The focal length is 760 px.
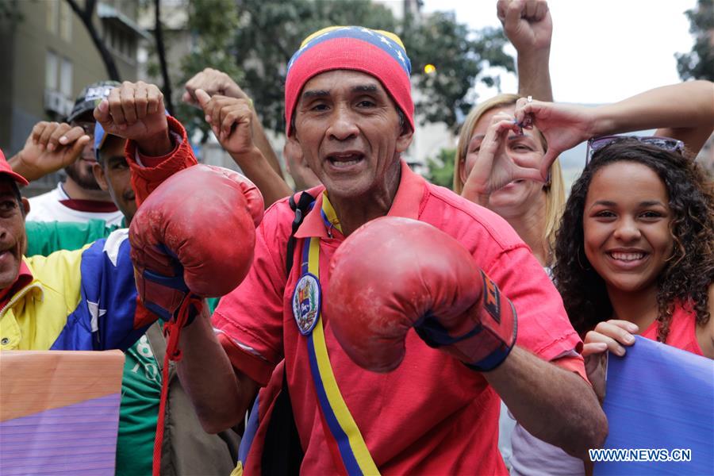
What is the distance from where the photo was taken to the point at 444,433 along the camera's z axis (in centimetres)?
196

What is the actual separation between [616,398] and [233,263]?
4.00 ft

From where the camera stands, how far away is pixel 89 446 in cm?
200

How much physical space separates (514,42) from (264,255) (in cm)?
179

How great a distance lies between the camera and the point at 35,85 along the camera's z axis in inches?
898

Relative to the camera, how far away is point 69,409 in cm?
200

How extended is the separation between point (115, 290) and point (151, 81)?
61.4 ft

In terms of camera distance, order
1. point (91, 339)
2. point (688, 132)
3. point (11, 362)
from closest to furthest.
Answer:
point (11, 362) → point (91, 339) → point (688, 132)

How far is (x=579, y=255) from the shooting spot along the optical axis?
289cm

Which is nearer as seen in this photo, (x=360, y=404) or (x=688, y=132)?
(x=360, y=404)

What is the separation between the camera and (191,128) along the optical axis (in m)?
16.4

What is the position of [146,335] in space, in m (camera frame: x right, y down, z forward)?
(-0.81, 0.38, 2.93)

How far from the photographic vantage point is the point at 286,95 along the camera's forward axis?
2.32 meters

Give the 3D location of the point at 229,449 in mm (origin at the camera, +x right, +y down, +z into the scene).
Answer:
(-486, 806, 2896)

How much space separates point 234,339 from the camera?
2.24 m

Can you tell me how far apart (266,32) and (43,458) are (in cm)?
2021

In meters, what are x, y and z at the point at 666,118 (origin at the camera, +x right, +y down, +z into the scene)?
(1.16, -0.45, 2.85)

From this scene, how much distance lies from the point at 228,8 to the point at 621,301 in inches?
590

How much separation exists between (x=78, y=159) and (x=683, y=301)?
121 inches

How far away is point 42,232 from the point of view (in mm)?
3496

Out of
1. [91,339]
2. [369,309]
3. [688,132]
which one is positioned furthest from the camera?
[688,132]

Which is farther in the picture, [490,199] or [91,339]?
[490,199]

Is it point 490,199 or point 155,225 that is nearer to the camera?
point 155,225
